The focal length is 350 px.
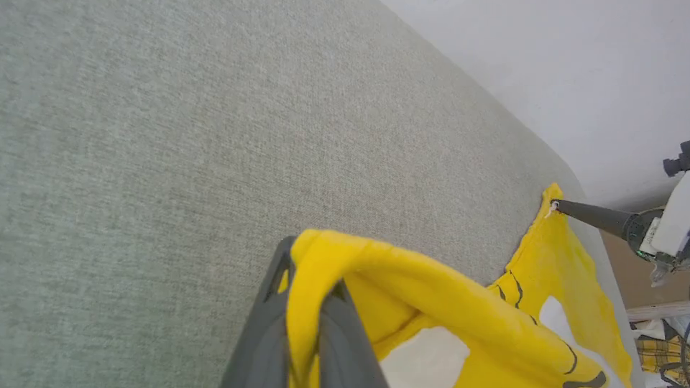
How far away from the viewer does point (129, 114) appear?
0.424 feet

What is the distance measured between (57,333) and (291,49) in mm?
173

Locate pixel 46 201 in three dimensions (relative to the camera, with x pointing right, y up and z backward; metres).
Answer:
(-0.094, -0.002, -0.103)

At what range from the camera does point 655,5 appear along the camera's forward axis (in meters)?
0.52

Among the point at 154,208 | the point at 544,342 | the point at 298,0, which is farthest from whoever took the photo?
the point at 298,0

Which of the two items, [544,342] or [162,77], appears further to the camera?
[544,342]

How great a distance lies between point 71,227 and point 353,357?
0.10 m

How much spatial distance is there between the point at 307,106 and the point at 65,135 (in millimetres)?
114

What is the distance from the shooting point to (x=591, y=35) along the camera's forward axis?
567 millimetres

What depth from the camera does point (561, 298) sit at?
0.33m

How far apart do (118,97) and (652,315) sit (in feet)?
4.21

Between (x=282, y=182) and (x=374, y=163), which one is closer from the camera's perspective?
(x=282, y=182)

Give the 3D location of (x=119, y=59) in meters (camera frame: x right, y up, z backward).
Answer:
(-0.089, 0.054, -0.134)

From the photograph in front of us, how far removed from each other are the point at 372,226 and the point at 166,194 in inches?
4.21

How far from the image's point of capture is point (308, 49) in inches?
8.56

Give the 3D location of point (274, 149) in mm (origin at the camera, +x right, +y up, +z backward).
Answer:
(-34, 22, -170)

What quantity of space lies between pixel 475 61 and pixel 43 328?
0.65 metres

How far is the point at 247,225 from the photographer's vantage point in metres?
0.15

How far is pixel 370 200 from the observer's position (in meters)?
0.20

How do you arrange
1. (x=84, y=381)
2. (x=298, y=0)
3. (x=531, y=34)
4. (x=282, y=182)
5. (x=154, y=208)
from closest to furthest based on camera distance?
(x=84, y=381), (x=154, y=208), (x=282, y=182), (x=298, y=0), (x=531, y=34)

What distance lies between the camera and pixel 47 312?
9.6 cm

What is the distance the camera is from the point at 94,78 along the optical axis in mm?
125

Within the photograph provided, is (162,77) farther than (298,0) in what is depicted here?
No
